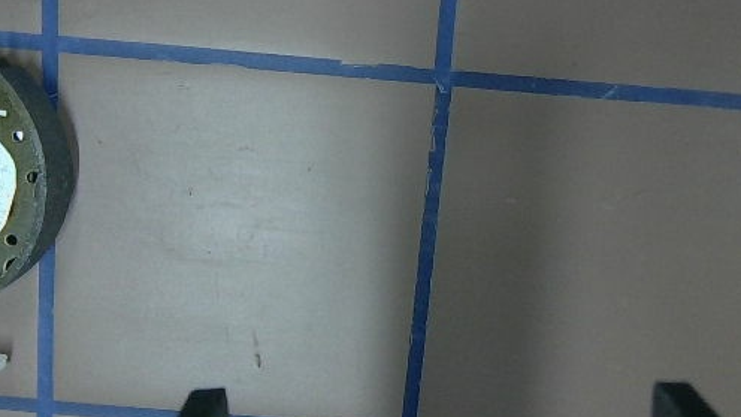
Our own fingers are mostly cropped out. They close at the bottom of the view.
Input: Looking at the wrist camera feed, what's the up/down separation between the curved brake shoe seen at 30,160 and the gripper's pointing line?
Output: 2.4 centimeters up
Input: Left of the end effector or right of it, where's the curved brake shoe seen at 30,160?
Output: Left
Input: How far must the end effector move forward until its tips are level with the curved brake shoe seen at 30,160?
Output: 25.3 centimeters
